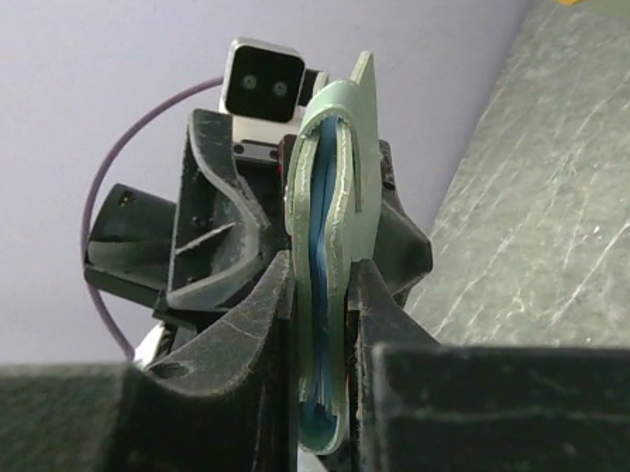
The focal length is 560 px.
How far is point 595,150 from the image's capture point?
51.9 centimetres

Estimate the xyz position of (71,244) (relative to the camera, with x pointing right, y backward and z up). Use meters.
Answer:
(-0.298, -0.701, -0.009)

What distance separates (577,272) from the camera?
481mm

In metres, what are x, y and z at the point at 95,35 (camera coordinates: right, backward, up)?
(-0.263, -0.667, 0.240)

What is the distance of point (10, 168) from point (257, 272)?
1.870ft

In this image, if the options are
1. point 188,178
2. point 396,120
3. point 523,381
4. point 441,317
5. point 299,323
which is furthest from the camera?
point 396,120

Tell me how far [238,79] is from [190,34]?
17.02 inches

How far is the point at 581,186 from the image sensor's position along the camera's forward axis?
518 mm

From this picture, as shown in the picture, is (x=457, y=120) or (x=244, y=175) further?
(x=457, y=120)

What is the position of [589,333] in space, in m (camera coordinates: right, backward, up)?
(0.225, -0.443, -0.080)

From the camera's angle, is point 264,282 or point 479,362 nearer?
point 479,362

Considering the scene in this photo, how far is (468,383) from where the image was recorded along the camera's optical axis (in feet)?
0.108

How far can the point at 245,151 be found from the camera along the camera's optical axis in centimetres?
29.5

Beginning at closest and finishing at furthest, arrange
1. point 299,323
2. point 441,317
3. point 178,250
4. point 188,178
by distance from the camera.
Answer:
point 299,323 → point 178,250 → point 188,178 → point 441,317

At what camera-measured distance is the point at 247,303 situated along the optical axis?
0.113m

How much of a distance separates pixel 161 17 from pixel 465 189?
17.58 inches

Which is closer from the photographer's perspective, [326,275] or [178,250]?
[326,275]

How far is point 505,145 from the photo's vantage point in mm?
680

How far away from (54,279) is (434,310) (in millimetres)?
468

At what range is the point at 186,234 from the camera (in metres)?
0.262

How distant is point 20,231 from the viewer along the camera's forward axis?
26.89 inches

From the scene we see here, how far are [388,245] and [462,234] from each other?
491mm

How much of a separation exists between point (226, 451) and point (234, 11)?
28.41 inches
